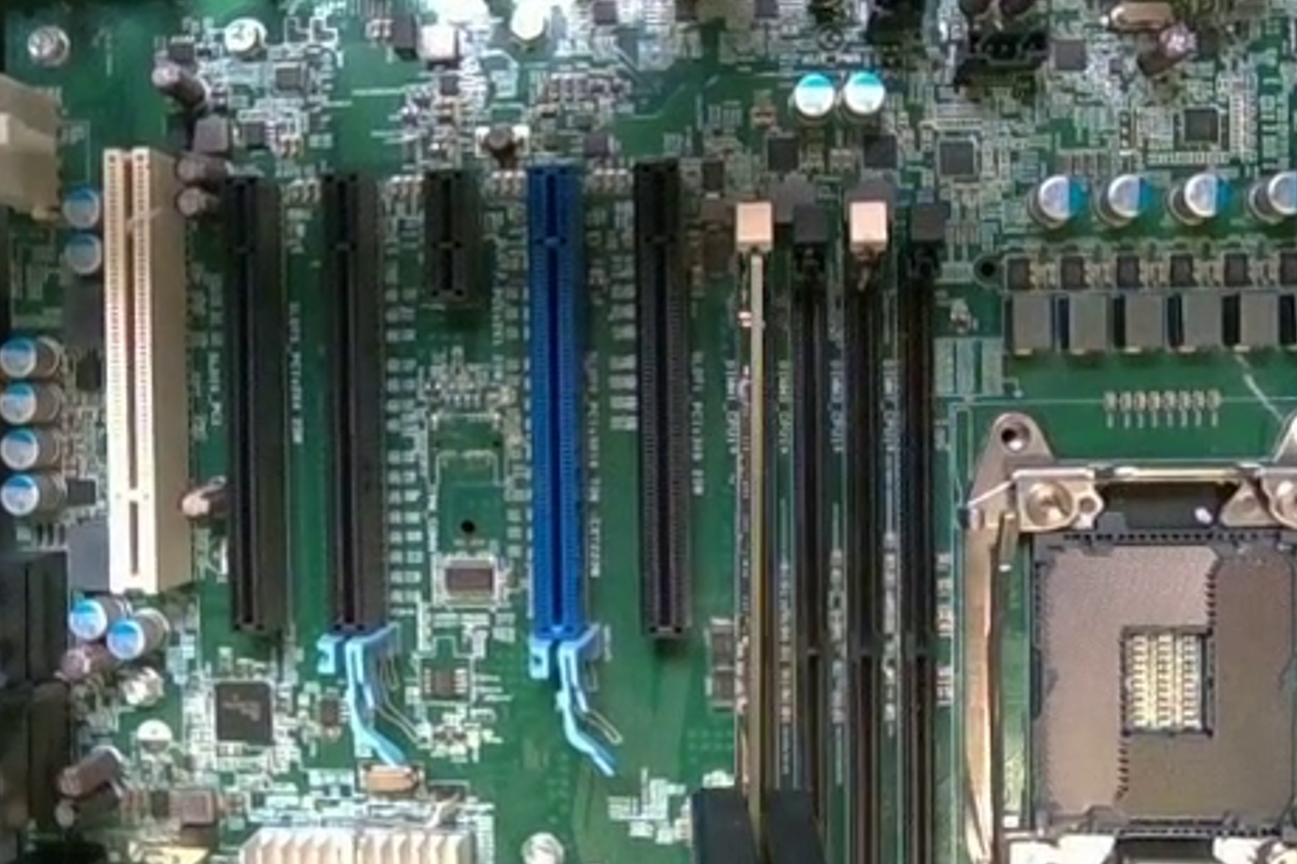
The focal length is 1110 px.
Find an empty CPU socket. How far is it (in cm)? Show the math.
Position in the image: (1168, 671)
Opposite edges: (1168, 533), (1168, 831)
Apparent size = 831 − 533 = 298 px
Real size ≈ 5.7 cm
Distance from the camera = focal length × real size ÷ apparent size = 1110 × 5.7 ÷ 298 = 21.2 cm
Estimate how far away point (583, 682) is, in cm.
21.4
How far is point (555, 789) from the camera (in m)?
0.221
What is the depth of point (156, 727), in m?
0.227
